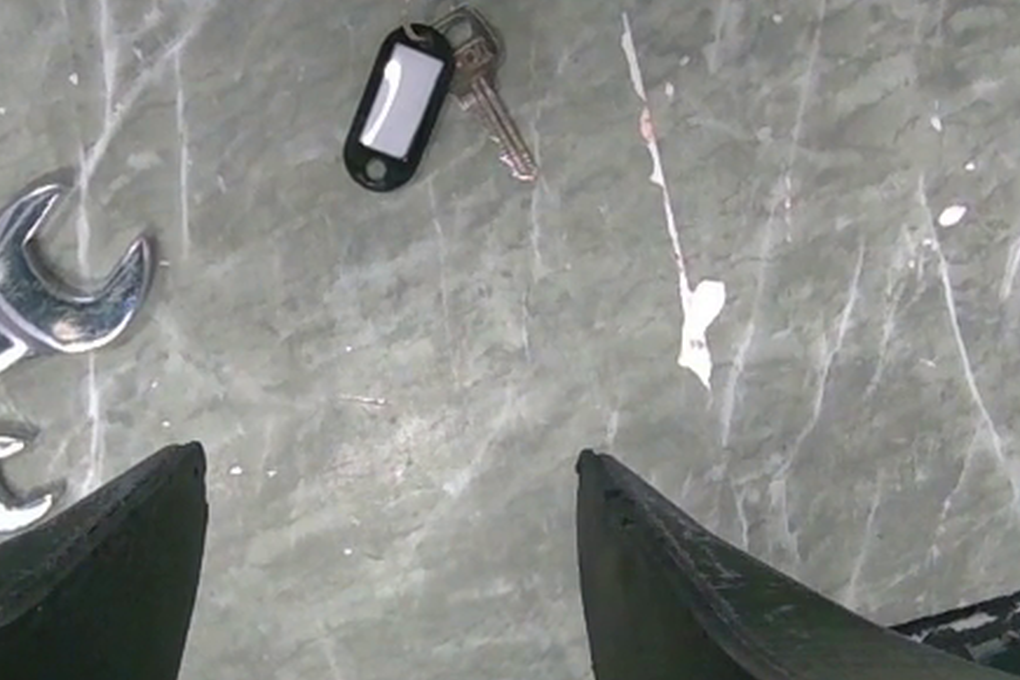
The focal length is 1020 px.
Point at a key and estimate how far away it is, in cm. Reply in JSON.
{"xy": [477, 41], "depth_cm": 28.7}
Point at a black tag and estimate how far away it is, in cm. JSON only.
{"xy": [406, 87], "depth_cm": 28.8}
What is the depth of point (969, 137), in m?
0.301
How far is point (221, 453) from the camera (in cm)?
31.7
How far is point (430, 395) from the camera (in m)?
0.315
